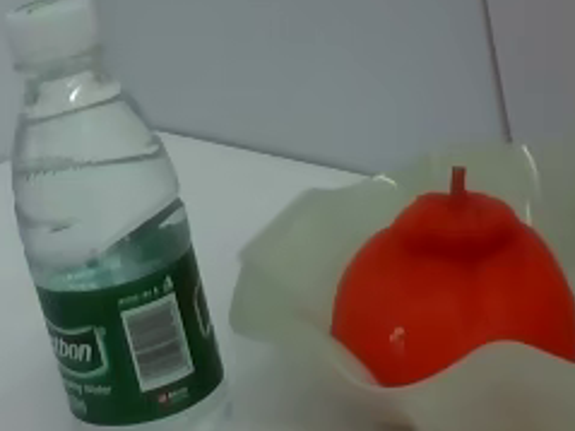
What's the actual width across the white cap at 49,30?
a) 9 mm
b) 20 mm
b
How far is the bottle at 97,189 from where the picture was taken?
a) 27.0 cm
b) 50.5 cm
b
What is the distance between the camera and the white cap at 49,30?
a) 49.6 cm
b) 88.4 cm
a
